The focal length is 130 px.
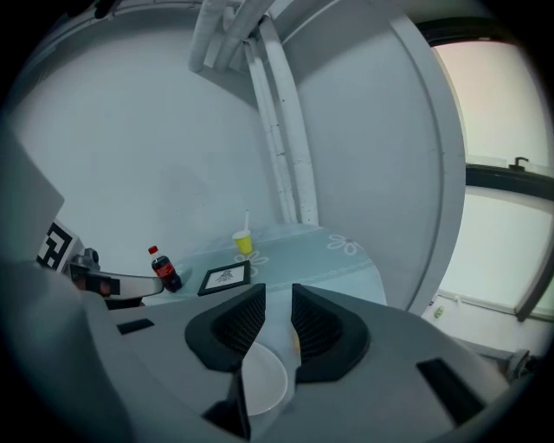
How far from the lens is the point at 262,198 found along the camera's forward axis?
3.288 ft

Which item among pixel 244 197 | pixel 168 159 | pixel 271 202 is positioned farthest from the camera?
pixel 271 202

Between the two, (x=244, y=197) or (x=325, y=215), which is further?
(x=244, y=197)

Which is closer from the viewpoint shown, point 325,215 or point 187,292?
point 187,292

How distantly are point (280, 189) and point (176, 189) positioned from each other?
0.624 meters

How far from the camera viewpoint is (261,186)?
38.73 inches

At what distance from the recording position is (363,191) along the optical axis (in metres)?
0.562

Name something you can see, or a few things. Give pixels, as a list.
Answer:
- plate (264, 381)

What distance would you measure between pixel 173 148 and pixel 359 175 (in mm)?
1043

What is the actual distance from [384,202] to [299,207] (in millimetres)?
423

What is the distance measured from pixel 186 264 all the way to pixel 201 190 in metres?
0.464

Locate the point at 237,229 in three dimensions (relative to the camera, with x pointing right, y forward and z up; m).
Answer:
(-0.288, 0.915, -0.061)

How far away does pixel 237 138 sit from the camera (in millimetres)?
822

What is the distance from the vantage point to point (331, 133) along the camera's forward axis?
1.867 ft

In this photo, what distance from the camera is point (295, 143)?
0.530m

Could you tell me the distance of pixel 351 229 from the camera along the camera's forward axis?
68.6 cm

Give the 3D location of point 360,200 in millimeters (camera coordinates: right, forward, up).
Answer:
(415, 589, 105)

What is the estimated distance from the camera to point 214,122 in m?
0.708
